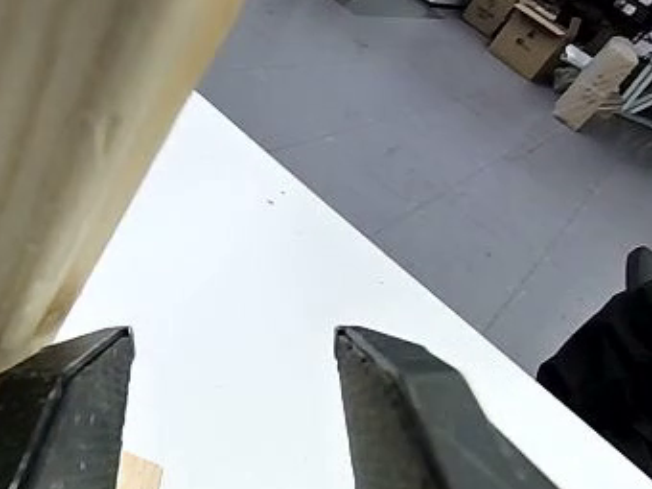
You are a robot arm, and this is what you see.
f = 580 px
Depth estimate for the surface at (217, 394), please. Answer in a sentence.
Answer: It's about 26.5 centimeters away.
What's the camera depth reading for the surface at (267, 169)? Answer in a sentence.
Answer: It's 44.5 centimeters away.
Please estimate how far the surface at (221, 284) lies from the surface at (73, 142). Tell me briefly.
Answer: Straight line: 26.8 centimeters.
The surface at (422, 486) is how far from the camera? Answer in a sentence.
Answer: That's 6.2 centimeters.
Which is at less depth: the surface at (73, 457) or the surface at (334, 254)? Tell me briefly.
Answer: the surface at (73, 457)
